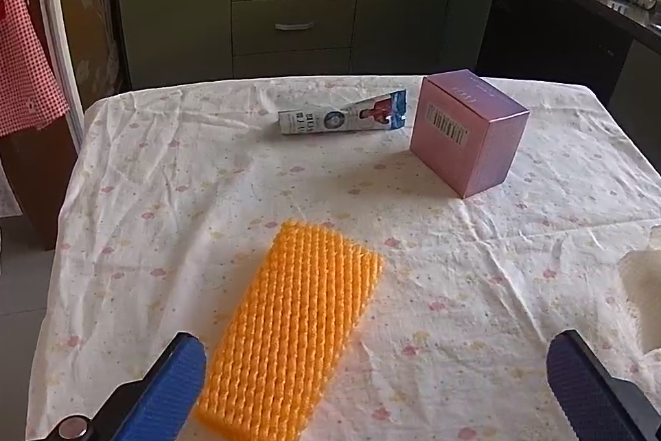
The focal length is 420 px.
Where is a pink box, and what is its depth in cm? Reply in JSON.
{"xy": [468, 128], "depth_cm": 31.3}
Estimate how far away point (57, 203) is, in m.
0.926
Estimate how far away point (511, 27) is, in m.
1.263
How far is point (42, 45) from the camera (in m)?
0.621
